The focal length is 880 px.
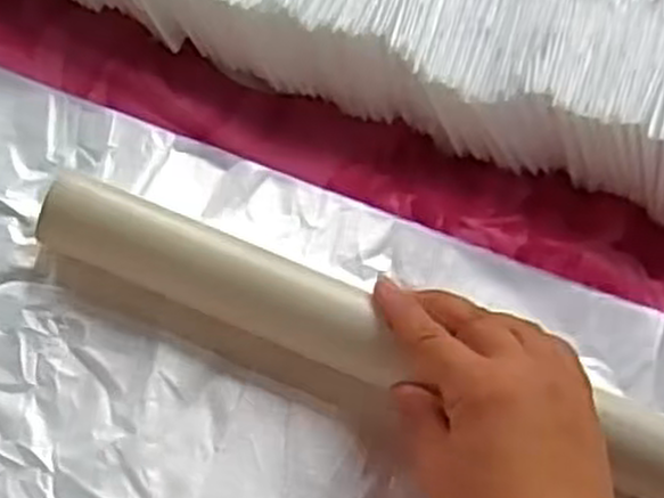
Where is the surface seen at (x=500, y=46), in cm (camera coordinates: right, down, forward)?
(8.1, -10.2, 48.6)

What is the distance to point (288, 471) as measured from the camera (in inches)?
15.58

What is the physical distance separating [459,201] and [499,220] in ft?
0.074

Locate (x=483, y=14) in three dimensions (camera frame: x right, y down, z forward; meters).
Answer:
(0.073, -0.120, 0.493)

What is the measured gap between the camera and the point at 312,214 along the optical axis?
18.04 inches

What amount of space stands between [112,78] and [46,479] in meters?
0.225

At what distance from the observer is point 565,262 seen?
491 mm

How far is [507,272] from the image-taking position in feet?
1.548

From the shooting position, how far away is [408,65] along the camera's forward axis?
46.7cm

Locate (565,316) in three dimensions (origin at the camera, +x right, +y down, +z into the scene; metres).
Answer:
(0.109, 0.034, 0.467)

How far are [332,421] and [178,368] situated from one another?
0.074 metres

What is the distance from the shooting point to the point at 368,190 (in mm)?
478

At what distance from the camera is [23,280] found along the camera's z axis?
0.404 meters

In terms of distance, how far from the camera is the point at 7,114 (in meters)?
0.439

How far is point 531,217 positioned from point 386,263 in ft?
0.286

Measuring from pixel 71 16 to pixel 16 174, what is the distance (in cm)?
11.6

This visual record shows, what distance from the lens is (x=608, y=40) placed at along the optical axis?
50.1cm

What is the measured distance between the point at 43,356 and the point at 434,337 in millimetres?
173
